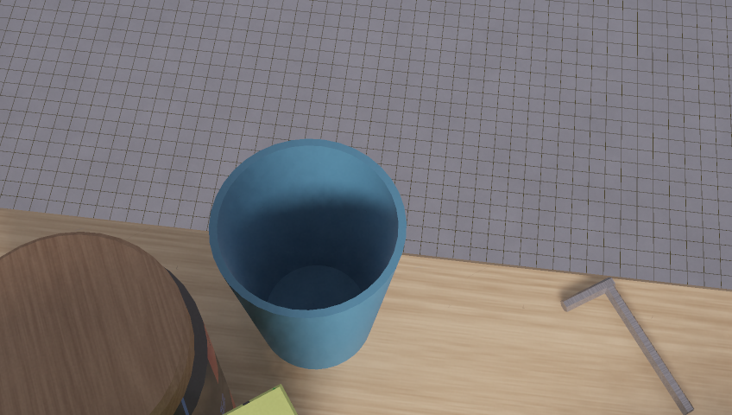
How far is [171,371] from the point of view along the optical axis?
316 mm

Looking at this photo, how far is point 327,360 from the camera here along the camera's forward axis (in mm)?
438

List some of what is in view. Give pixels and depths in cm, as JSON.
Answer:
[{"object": "hex key", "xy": [635, 333], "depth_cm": 45.9}]

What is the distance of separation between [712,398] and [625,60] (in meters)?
1.136

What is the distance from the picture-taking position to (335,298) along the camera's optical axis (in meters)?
0.465

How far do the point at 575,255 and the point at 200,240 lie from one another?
0.972m

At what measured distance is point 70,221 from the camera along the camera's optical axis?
0.485 meters

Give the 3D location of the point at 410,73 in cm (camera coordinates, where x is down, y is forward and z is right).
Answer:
(-19.5, 150.9, 6.5)

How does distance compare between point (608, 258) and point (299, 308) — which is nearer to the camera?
point (299, 308)

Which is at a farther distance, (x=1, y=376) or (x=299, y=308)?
(x=299, y=308)

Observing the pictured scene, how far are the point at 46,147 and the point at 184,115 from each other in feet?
0.643

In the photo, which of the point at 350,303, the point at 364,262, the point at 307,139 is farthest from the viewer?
the point at 364,262

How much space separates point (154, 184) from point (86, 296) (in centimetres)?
111.9

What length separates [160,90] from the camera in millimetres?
1492

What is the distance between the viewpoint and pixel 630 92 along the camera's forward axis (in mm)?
1498

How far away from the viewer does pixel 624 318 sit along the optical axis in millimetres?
462

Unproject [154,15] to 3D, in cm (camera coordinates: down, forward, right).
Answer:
(-28.6, 154.9, -31.6)

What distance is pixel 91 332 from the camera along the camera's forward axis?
1.052ft
